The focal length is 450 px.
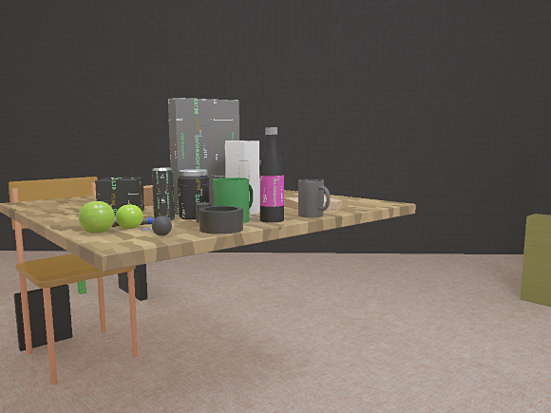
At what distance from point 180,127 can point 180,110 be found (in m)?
0.045

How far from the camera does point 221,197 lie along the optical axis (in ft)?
3.580

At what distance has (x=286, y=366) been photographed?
81.56 inches

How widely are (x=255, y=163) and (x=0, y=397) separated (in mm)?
1495

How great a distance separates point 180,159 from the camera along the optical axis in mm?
1215

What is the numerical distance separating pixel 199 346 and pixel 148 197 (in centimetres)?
112.4

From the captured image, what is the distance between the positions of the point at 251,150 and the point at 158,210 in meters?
0.293

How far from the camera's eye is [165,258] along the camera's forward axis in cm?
87.3

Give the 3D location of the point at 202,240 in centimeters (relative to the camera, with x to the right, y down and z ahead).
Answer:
(-15.1, 7.0, 92.7)

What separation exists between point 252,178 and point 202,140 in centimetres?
17.5

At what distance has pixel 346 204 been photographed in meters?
1.433

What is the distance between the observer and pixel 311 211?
1186mm

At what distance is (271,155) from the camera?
110.2 cm

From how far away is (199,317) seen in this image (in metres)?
2.642

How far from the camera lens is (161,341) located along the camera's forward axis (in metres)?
2.317

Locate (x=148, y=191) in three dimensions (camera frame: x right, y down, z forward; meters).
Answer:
(-0.404, -0.049, 1.420)

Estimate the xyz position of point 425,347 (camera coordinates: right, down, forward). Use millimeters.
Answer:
(739, 698, 2299)

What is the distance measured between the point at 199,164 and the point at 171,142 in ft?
0.314
